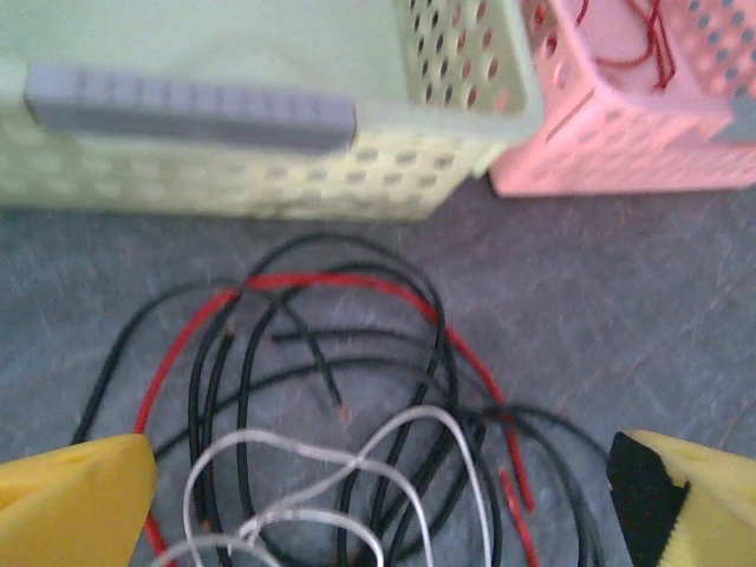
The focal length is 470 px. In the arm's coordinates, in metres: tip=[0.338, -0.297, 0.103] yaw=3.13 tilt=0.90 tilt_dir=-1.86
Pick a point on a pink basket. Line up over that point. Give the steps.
Pink basket: at (618, 135)
Spot straight below the gripper: (304, 467)
Offset right in the picture ≈ 0.112 m
Offset up in the picture ≈ 0.125 m
Picture right, in the arm's axes = (cos(yaw), sin(yaw)) = (cos(3.13), sin(3.13)) = (-1.000, 0.012)
Picture up, in the arm's axes = (-sin(yaw), cos(yaw)) = (-0.012, -1.000)
Move = offset right × picture right + offset up × picture up = 0.112 × (-1.000, 0.012) + 0.125 × (-0.012, -1.000) = (-0.114, -0.124) m
Goal = tip + move = (0.338, -0.297) + (-0.114, -0.124) = (0.224, -0.421) m
Length of the move = √((-0.114)² + (-0.124)²) = 0.168 m
Lined up to begin with (within 0.02 m)? 0.168 ≥ 0.02, so no
